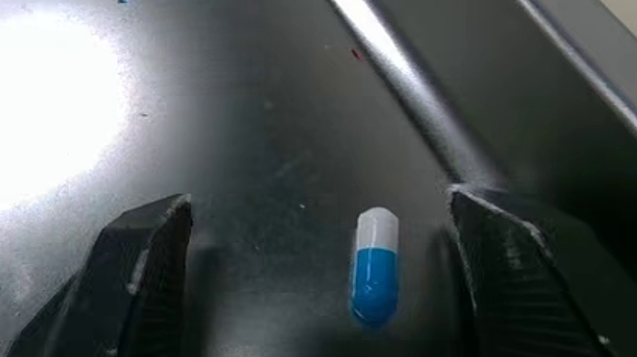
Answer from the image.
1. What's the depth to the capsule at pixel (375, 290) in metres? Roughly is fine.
Roughly 0.10 m.
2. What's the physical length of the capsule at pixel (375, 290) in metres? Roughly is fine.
Around 0.02 m, longest side.
